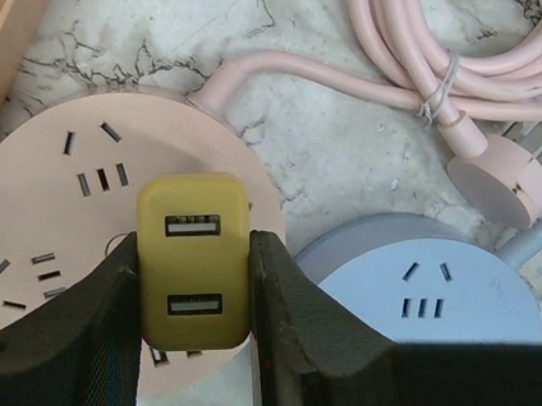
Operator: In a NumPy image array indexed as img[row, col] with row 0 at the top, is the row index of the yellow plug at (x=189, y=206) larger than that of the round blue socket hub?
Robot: no
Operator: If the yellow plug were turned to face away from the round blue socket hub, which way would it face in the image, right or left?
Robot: left
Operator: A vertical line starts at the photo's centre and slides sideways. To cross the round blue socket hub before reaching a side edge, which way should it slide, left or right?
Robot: right
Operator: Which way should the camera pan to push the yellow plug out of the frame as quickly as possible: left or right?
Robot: right
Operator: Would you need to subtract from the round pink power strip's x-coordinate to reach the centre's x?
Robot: no
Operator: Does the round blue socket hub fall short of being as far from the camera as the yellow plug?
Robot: no
